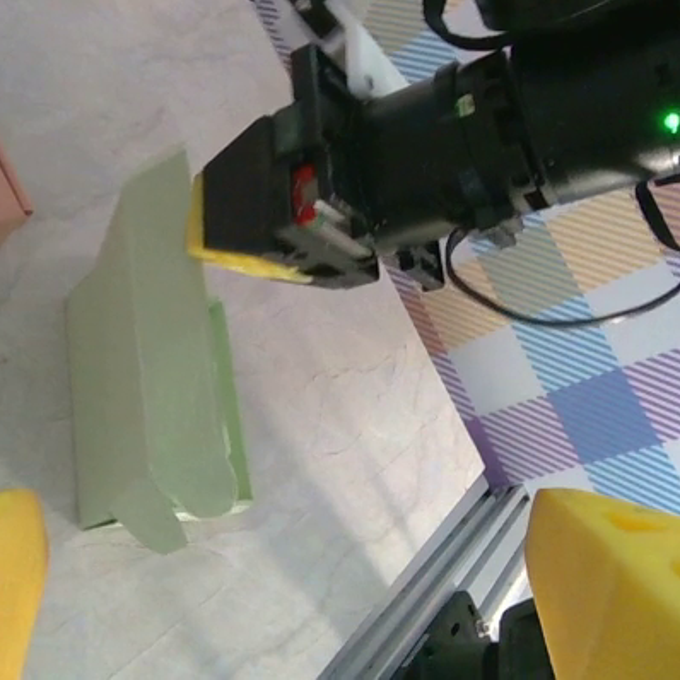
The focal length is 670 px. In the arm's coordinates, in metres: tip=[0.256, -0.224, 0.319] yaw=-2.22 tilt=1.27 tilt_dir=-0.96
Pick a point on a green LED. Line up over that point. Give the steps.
Green LED: pixel (674, 122)
Where the gripper would land: left of the image
Offset right in the image ~ 0.096 m
Offset up in the image ~ 0.118 m
Image right, in the arm's axes = (cos(yaw), sin(yaw)) = (cos(-2.22), sin(-2.22)) = (-0.605, -0.797)
Image up, in the arm's axes = (-sin(yaw), cos(yaw)) = (0.797, -0.605)
Move = offset right * image right + offset up * image up = 0.096 * (-0.605, -0.797) + 0.118 * (0.797, -0.605) = (0.036, -0.148) m
Goal = tip + move = (0.256, -0.224) + (0.036, -0.148) = (0.292, -0.372) m
Length of the move = sqrt(0.036**2 + (-0.148)**2) = 0.152 m
Lined up before moving (within 0.02 m)? 0.152 >= 0.02, so no
